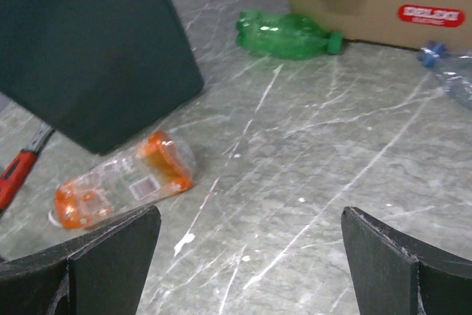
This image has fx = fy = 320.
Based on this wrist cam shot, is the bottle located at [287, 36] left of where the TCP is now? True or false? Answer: False
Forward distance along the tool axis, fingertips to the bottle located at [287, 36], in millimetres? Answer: To be level with the bottle located at [287, 36], the gripper must still advance 378mm.
